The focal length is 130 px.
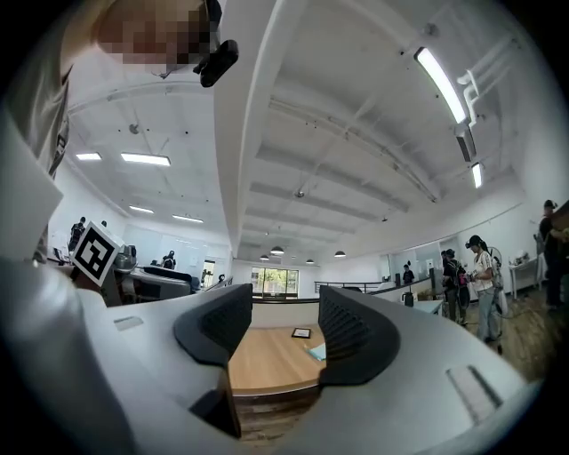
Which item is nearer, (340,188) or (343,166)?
(343,166)

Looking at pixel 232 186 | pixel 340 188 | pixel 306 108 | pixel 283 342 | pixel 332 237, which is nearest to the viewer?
pixel 283 342

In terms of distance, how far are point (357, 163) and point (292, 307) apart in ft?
10.34

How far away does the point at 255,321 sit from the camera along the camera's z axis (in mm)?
1103

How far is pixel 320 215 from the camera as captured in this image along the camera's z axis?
5.46 m

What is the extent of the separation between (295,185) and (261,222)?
2.70m

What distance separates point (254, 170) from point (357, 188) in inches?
111.84

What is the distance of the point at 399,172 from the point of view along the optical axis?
2.41 metres

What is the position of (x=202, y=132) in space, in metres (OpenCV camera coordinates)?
(-1.643, -1.813, 2.156)

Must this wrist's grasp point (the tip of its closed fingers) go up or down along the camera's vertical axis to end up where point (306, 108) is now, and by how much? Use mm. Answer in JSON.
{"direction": "up", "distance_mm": 1748}

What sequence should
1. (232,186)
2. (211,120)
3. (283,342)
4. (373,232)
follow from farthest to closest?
(373,232), (211,120), (232,186), (283,342)

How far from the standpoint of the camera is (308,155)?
273.0 cm

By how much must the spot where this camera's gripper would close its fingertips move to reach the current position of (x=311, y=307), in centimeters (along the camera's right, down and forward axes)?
(31.0, 87.6, 122.2)

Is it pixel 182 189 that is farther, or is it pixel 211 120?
pixel 182 189

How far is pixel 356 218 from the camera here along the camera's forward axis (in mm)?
5407

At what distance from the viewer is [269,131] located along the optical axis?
225.1 cm

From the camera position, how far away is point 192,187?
3.82 metres

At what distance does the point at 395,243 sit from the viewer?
180.24 inches

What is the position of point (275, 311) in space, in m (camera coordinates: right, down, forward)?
(-0.089, 0.884, 1.198)

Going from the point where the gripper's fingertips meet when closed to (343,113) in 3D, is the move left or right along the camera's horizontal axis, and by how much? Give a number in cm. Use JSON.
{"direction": "right", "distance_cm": 91.3}

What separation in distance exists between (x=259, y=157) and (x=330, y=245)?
6.52 meters

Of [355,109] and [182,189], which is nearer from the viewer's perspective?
[355,109]

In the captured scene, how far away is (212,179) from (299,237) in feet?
17.35

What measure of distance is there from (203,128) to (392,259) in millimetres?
7762

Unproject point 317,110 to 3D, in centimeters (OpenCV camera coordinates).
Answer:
(50.4, -168.3, 163.5)

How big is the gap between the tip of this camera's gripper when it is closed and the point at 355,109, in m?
2.54

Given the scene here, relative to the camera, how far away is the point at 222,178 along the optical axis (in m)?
1.32
